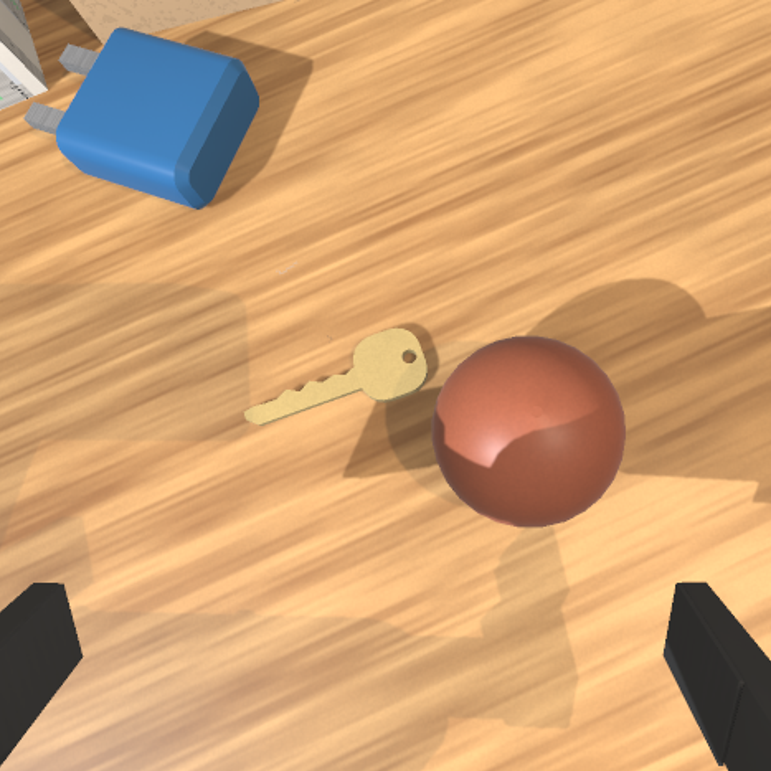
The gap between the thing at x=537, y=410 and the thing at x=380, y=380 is 14 millimetres.
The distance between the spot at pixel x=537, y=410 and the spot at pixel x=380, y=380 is 57 millimetres.
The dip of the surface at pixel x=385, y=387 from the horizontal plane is 0 deg.
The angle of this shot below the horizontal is 73 deg.
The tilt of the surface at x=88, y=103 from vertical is 90 deg.
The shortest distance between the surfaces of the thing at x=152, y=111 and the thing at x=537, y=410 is 94 millimetres.
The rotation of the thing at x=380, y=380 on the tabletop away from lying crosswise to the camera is 18 deg.
